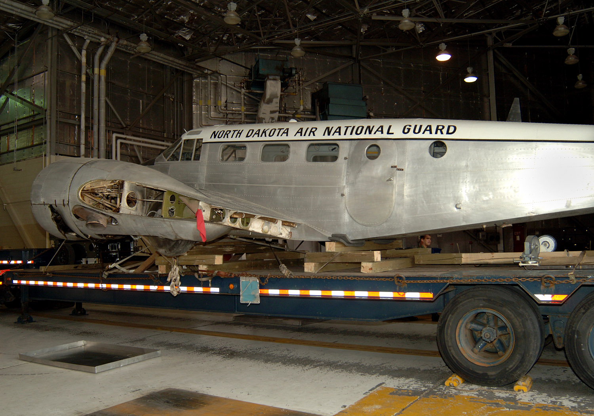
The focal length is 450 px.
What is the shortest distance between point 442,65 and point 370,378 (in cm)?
2190

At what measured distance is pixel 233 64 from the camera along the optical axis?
74.1 feet

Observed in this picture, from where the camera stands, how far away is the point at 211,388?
20.8 feet

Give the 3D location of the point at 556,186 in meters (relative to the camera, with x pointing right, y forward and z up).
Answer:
(3.95, 6.80, 0.32)

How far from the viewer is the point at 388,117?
23594 millimetres

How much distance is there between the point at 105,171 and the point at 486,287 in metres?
6.64

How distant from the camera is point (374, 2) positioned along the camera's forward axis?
17828mm

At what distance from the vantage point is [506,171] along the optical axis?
23.2ft

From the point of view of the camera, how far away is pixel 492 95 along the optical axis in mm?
24281

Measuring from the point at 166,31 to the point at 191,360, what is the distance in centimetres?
1617

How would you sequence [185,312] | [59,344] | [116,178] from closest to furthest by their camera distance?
[116,178], [59,344], [185,312]

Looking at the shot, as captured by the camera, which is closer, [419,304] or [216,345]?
[419,304]

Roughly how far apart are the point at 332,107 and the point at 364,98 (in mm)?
2709

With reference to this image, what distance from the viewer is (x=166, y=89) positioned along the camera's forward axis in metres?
21.5

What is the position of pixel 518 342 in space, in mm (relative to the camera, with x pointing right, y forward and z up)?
(2823, 5676, -1710)

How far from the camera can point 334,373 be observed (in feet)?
22.6

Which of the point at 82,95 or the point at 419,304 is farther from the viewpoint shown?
the point at 82,95

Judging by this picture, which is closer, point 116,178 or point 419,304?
point 419,304

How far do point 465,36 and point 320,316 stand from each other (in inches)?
702

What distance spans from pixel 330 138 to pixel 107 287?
19.1 ft

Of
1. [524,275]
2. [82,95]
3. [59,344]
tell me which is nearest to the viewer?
[524,275]

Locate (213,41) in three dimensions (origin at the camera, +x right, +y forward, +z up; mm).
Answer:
(-4082, 21750, 8135)

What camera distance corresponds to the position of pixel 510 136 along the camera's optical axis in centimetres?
709
